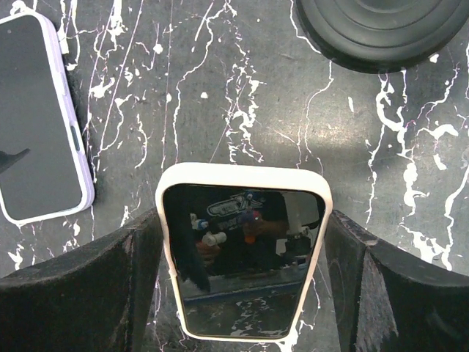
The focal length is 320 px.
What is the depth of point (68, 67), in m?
0.241
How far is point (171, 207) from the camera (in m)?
0.141
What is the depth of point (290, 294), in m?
0.164
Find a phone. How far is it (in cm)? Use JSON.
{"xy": [12, 59], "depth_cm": 23.5}
